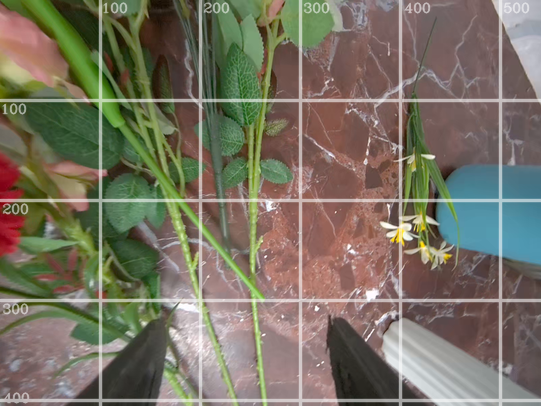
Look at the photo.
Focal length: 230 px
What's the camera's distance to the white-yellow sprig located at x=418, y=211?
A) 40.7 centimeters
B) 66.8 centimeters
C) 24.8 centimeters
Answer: C) 24.8 centimeters
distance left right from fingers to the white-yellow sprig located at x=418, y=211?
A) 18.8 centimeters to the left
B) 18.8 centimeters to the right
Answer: B) 18.8 centimeters to the right
